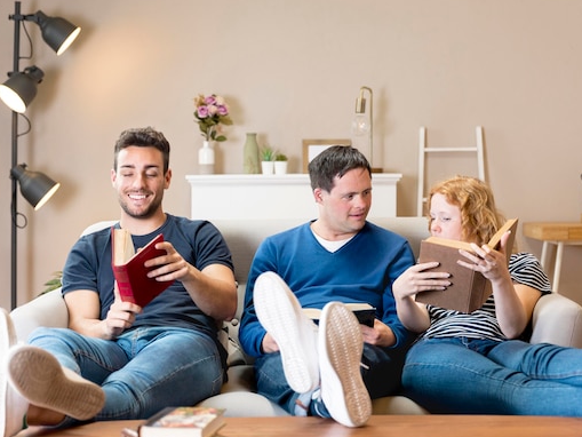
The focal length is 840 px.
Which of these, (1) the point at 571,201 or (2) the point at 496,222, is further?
(1) the point at 571,201

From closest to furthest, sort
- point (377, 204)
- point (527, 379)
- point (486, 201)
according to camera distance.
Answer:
point (527, 379) → point (486, 201) → point (377, 204)

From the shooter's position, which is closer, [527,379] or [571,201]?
[527,379]

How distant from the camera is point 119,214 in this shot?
15.4 ft

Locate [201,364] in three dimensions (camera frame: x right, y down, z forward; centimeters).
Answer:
(-24, 39, 225)

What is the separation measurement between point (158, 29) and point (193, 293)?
105 inches

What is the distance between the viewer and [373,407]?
87.6 inches

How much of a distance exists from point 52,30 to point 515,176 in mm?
2638

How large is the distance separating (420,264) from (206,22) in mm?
2864

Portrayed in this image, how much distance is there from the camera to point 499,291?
222 centimetres

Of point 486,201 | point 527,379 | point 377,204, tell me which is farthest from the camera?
point 377,204

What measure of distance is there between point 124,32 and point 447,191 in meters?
2.78

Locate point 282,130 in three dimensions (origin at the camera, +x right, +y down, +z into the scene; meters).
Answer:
(-0.04, -0.49, 4.67)

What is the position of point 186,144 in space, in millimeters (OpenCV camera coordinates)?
(-580, -412, 4688)

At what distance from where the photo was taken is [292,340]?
6.16ft

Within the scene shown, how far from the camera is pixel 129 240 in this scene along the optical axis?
7.42 ft

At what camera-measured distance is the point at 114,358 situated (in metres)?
2.29

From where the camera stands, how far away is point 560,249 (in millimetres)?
4277

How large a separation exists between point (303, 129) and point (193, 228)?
2.13 meters

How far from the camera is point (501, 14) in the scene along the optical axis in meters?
4.63

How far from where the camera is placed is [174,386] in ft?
6.99

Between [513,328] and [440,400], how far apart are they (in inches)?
12.2

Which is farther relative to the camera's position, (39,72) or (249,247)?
(39,72)
